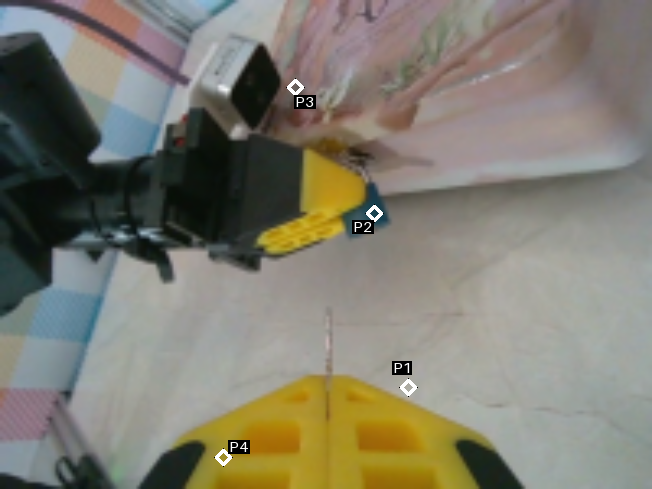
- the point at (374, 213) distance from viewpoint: 8.4 in
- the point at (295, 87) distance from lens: 10.1 in
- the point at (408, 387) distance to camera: 9.9 in
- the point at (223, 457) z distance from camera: 2.4 in
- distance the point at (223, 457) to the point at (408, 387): 8.3 in
